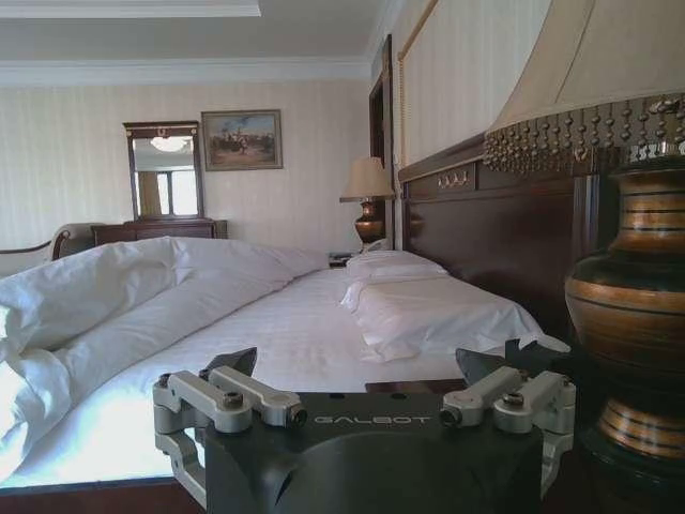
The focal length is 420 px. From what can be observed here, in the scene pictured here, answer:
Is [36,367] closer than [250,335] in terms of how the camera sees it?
Yes

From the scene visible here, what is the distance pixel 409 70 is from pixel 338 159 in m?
1.814

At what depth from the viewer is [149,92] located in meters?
4.188

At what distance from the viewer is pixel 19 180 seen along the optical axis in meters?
4.221

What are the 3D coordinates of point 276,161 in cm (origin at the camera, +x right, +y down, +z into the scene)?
(-63.1, -103.0, 434.5)

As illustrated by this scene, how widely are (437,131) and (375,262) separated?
73.7 cm

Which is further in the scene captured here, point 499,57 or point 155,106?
point 155,106

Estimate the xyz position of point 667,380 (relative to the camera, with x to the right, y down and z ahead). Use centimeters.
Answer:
(36.6, 13.3, 46.1)

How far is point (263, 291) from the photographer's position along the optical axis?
1.817 metres

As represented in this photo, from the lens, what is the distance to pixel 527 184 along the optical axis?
3.879 feet

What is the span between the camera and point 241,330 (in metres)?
1.335

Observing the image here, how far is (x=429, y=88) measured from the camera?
87.18 inches

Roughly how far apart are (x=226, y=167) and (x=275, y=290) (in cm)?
274.9

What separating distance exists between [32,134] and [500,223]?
15.433 ft

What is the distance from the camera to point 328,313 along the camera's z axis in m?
1.516

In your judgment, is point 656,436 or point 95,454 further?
point 95,454

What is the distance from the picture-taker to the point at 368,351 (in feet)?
3.380
